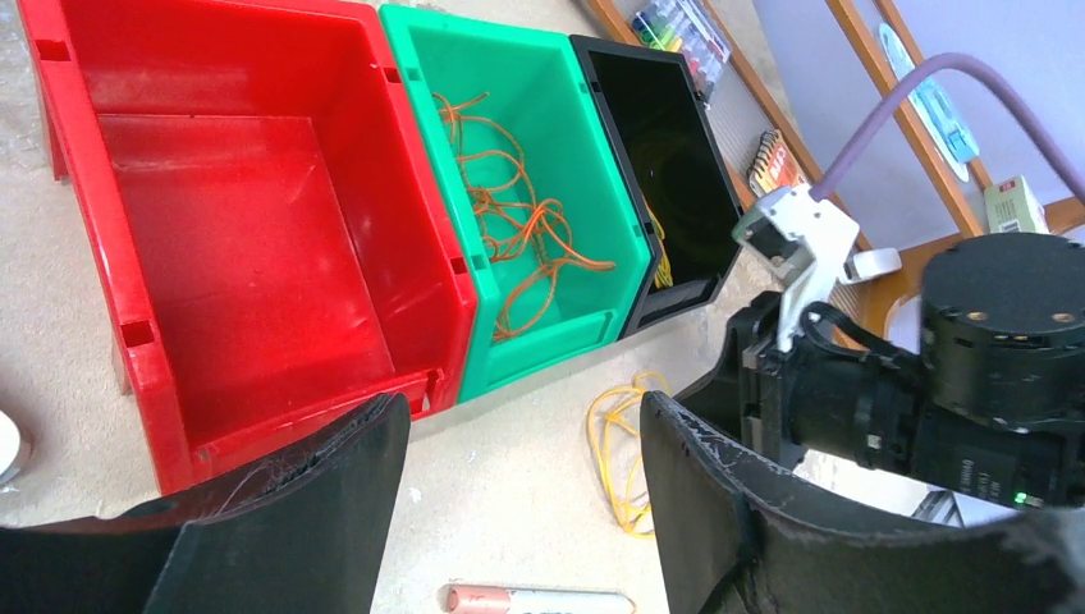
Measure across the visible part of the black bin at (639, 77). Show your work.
Real size ~ 18.2 cm
Edges: (642, 47), (687, 309)
Apparent size = sqrt((687 - 642)**2 + (309 - 47)**2) = 266 px
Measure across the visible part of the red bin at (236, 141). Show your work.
Real size ~ 12.2 cm
Edges: (94, 250), (422, 141)
Apparent size = sqrt((422 - 94)**2 + (250 - 141)**2) = 346 px
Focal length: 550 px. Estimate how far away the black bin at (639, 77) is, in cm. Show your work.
Distance = focal length * real size / apparent size = 550 * 18.2 / 266 = 37.6 cm
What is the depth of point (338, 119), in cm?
26.8
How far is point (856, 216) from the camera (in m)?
0.69
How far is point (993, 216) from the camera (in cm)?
52.2
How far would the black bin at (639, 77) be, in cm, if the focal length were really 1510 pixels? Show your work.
Distance = focal length * real size / apparent size = 1510 * 18.2 / 266 = 103.3 cm
